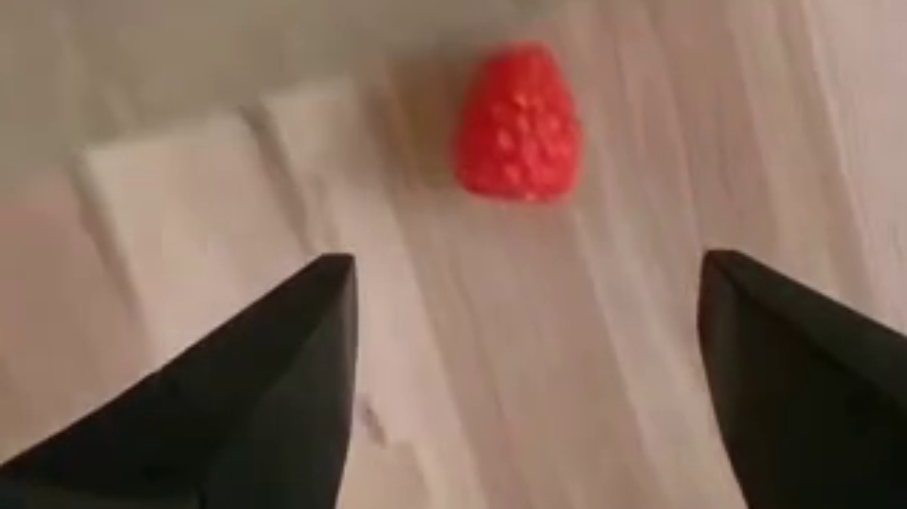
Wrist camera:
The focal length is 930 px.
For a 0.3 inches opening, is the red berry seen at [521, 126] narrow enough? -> no
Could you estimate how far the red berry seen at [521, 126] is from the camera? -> approximately 6.3 inches
